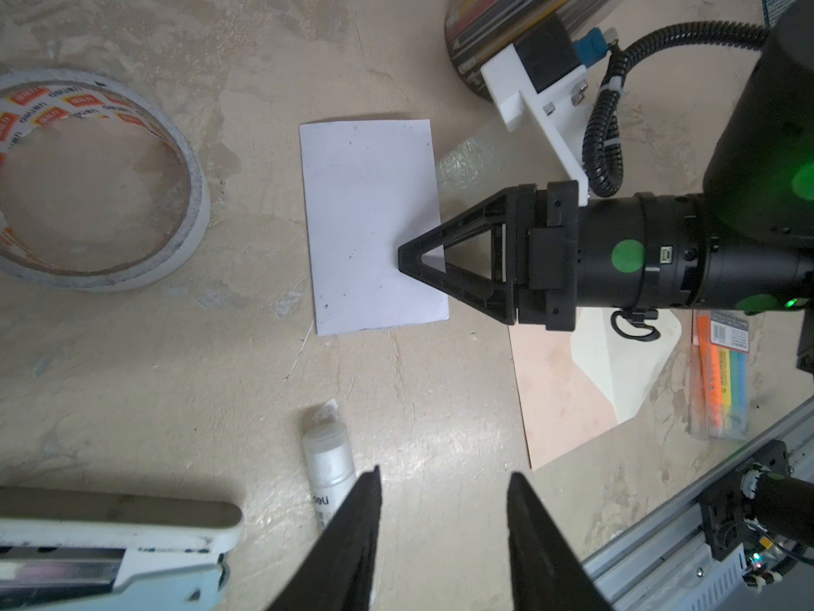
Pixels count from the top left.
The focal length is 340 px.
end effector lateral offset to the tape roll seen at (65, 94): 16.9 centimeters left
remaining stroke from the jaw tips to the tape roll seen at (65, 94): 11.8 centimeters
